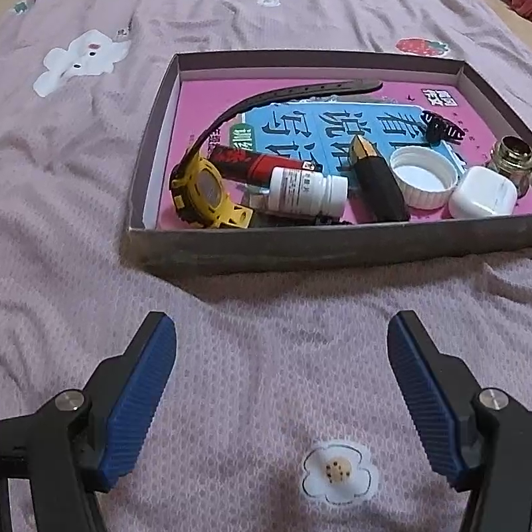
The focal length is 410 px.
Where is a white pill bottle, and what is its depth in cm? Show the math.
Position in the image: (306, 188)
Endpoints: (270, 189), (347, 199)
Apparent span = √((347 − 270)² + (199 − 189)²) = 78 px
Physical span ≈ 4.6 cm
Depth = focal length × physical span / apparent span = 410 × 4.6 / 78 = 24.2 cm
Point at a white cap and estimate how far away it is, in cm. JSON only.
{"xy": [422, 180], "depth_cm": 27.3}
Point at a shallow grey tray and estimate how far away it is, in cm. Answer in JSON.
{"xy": [349, 248], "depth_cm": 22.4}
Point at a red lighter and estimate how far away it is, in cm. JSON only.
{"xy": [248, 163], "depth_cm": 27.5}
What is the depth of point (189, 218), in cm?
22.7
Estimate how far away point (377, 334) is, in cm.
21.4
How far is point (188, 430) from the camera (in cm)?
16.3
